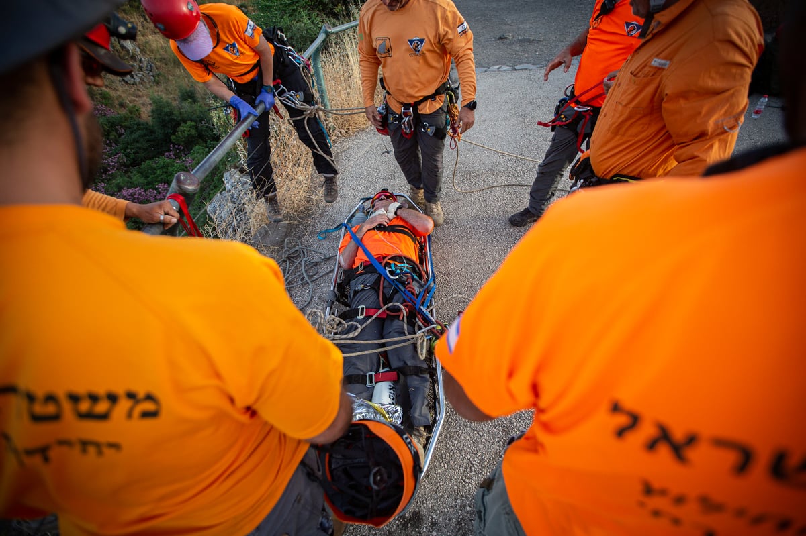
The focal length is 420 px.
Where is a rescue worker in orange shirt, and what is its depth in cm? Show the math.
Location: (367, 300)
Edges: (379, 192), (420, 450)
Apparent size = √((420 - 379)² + (450 - 192)²) = 261 px
Actual size ≈ 140.6 cm
Depth = focal length × actual size / apparent size = 420 × 140.6 / 261 = 226.3 cm
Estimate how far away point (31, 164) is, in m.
0.795
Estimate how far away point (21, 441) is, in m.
0.824
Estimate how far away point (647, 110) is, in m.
1.680
